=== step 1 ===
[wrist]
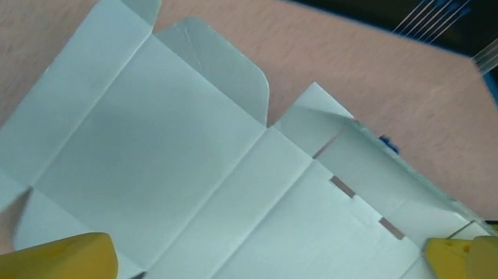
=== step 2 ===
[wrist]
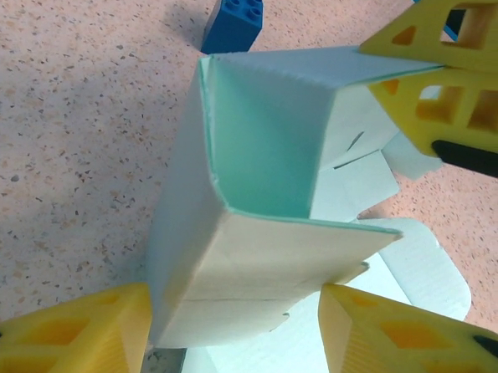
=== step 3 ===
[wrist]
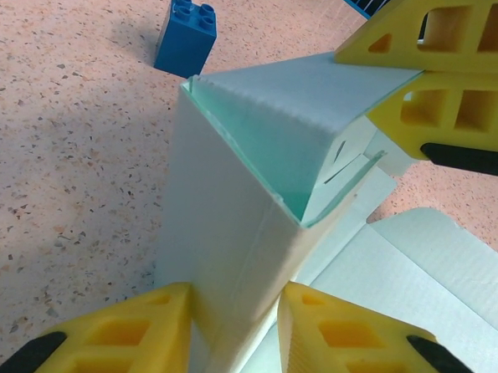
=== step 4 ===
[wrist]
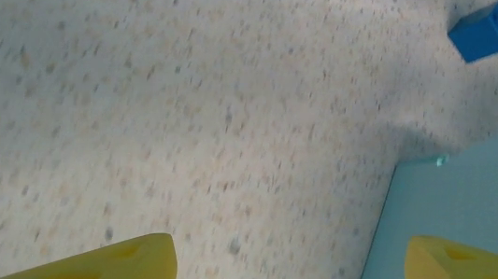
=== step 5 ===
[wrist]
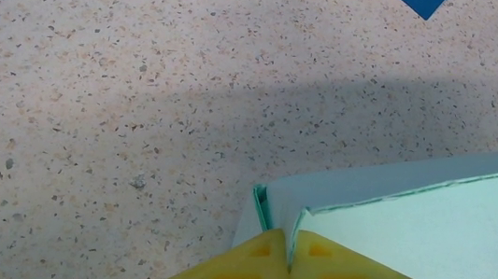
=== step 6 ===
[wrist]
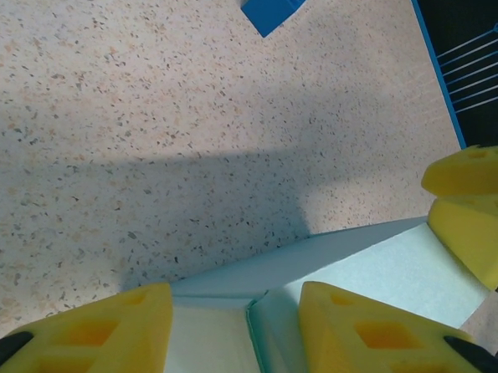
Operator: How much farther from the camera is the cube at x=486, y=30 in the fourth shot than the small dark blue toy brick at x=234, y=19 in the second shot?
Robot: 6.5 centimeters
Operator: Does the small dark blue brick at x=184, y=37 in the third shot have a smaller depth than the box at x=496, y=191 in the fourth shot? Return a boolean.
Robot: false
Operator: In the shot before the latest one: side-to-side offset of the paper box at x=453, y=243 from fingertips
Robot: 5.7 centimeters right
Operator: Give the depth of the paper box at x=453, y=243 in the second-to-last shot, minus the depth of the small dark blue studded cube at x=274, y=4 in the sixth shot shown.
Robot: -13.7 centimeters
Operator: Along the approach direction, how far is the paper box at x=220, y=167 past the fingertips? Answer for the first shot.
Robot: 13.7 centimeters
